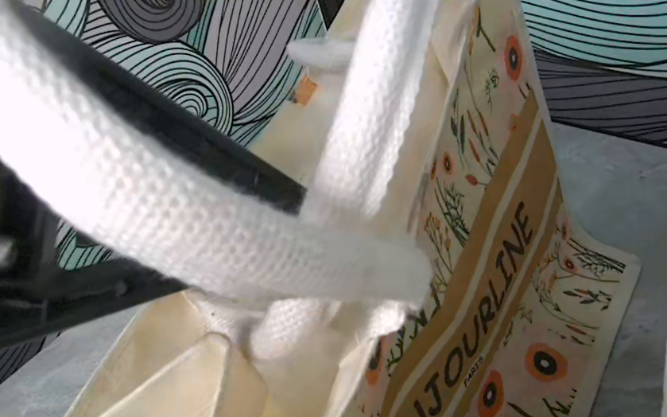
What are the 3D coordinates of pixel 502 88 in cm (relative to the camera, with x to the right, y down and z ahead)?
(8.4, -5.6, 27.9)

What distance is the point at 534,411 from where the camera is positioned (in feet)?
1.273

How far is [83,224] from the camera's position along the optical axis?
2.97 inches

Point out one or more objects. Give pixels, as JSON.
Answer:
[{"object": "white rope handle", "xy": [142, 197]}]

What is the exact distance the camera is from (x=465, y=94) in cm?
24.8

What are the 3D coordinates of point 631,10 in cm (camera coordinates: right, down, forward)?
(27.5, -17.2, 52.4)

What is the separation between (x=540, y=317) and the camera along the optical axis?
439 mm

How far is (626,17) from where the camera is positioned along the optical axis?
1.741ft

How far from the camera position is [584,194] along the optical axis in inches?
20.68

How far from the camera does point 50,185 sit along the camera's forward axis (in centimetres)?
7.4

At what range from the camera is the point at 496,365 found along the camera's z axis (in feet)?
1.348
